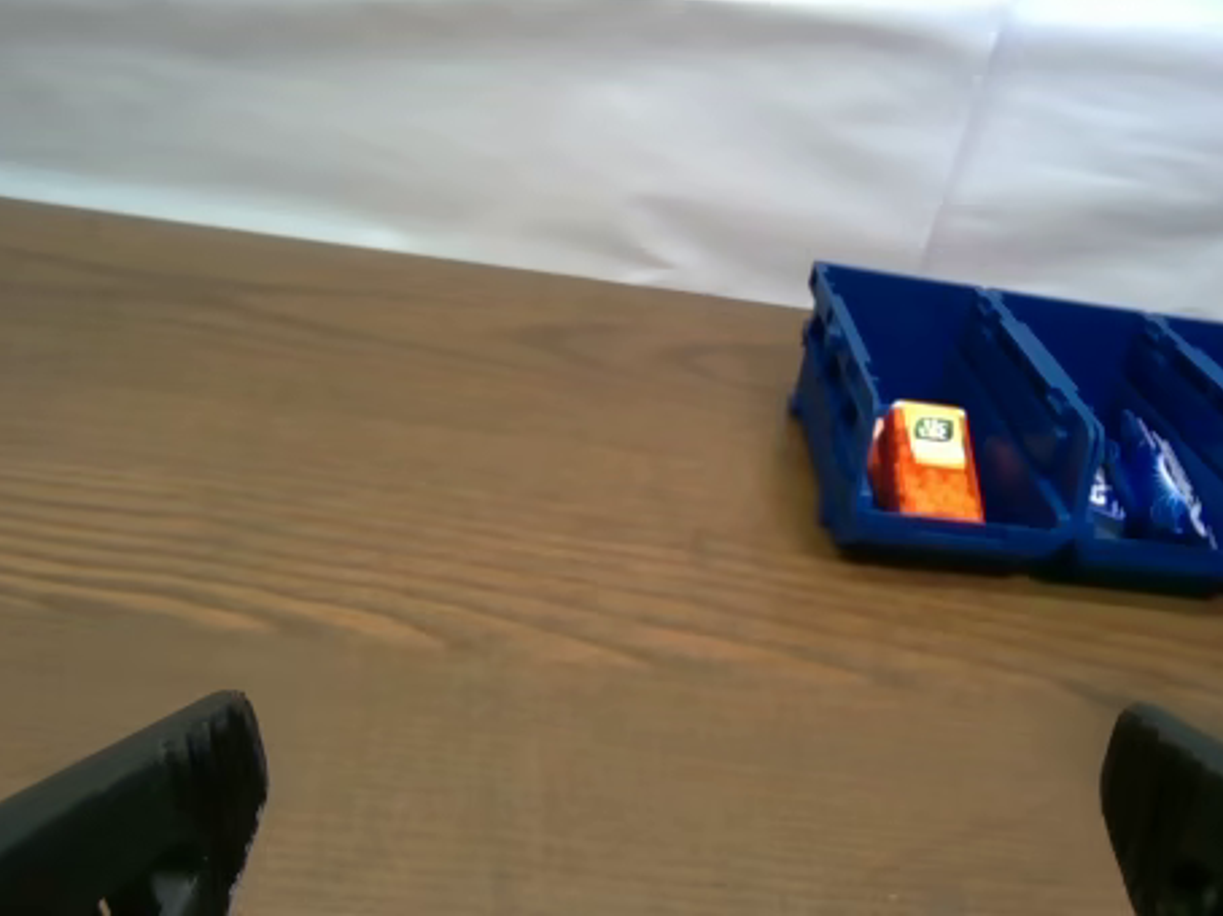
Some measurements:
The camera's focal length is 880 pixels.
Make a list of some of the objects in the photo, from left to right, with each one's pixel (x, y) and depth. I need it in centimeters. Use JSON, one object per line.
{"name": "orange box", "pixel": [922, 456], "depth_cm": 39.1}
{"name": "blue snack packet", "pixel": [1165, 505], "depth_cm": 39.7}

